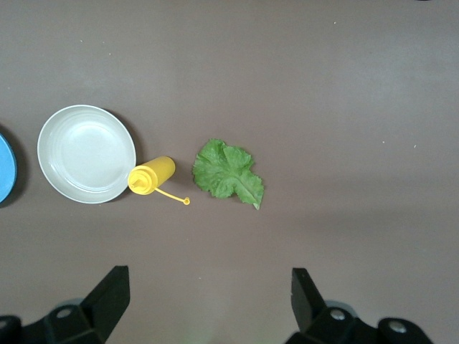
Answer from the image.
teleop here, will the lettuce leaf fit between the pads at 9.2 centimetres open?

no

